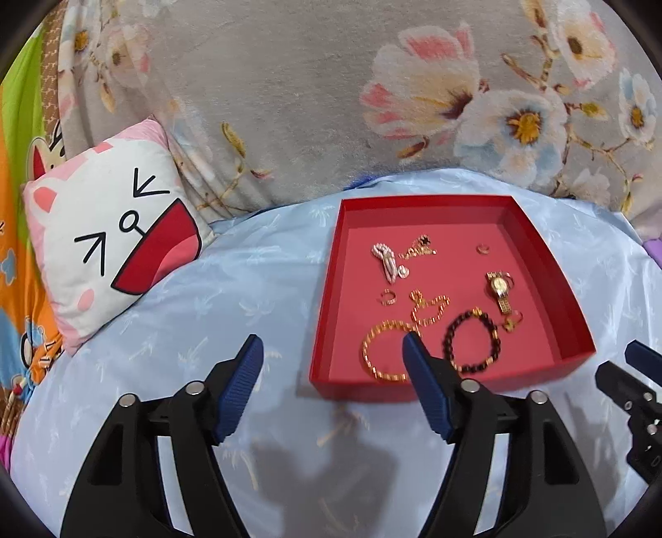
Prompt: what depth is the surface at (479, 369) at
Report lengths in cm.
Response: 18.0 centimetres

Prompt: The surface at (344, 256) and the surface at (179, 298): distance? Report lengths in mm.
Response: 244 millimetres

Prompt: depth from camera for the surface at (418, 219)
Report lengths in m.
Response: 0.329 metres

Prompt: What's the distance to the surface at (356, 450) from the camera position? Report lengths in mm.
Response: 153 millimetres

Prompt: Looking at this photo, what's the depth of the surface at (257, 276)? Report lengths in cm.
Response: 32.7 centimetres

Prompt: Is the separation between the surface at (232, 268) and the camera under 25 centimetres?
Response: no

